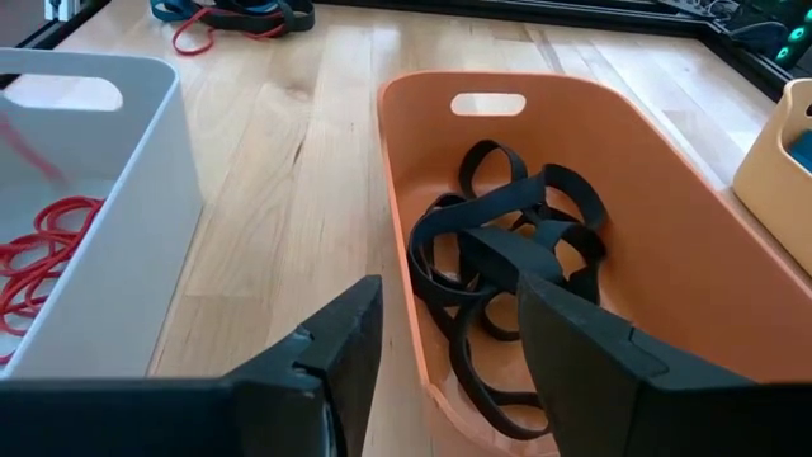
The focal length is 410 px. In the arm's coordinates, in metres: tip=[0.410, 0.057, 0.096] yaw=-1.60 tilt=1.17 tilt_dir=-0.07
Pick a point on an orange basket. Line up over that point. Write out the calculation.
Orange basket: pixel (698, 281)
Where the gripper would land: (408, 433)
Gap right in the image ≈ 0.128 m
Gap up in the image ≈ 0.052 m
Image right, in the arm's axes = (cos(yaw), sin(yaw)) = (cos(-1.60), sin(-1.60)) = (-0.029, -1.000)
Image up, in the arm's axes = (-sin(yaw), cos(yaw)) = (1.000, -0.029)
Move = gap right * image right + gap up * image up = 0.128 * (-0.029, -1.000) + 0.052 * (1.000, -0.029) = (0.048, -0.130) m
New position = tip + move = (0.410, 0.057) + (0.048, -0.130) = (0.458, -0.073) m
Distance to move = sqrt(0.048^2 + (-0.130)^2) = 0.139 m
Lined up before the move (within 0.02 m)? 0.139 >= 0.02, so no
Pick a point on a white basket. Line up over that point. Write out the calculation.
White basket: pixel (119, 151)
Where the gripper would land: (408, 433)
Gap right in the image ≈ -0.173 m
Gap up in the image ≈ 0.138 m
Image right, in the arm's axes = (cos(yaw), sin(yaw)) = (cos(-1.60), sin(-1.60)) = (-0.029, -1.000)
Image up, in the arm's axes = (-sin(yaw), cos(yaw)) = (1.000, -0.029)
Move = gap right * image right + gap up * image up = -0.173 * (-0.029, -1.000) + 0.138 * (1.000, -0.029) = (0.143, 0.169) m
New position = tip + move = (0.410, 0.057) + (0.143, 0.169) = (0.553, 0.226) m
Distance to move = sqrt(0.143^2 + 0.169^2) = 0.221 m
Lined up before the move (within 0.02 m)? 0.221 >= 0.02, so no
